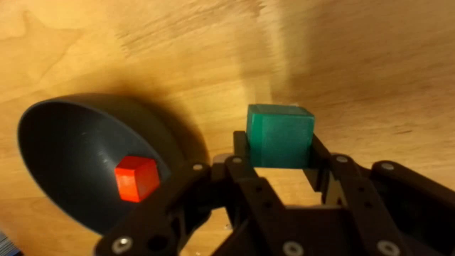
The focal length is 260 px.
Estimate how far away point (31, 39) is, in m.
0.262
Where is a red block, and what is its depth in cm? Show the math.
Location: (137, 179)
Edges: (116, 182), (158, 174)
Apparent span = sqrt((158 - 116)^2 + (182 - 174)^2) = 43 px
True span ≈ 4.5 cm
Depth = focal length * true span / apparent span = 260 * 4.5 / 43 = 27.2 cm
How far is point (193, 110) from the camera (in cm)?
25.0
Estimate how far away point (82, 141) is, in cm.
29.4
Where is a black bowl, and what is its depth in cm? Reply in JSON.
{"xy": [71, 153], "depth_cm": 29.0}
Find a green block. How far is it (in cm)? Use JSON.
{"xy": [282, 138], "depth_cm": 14.7}
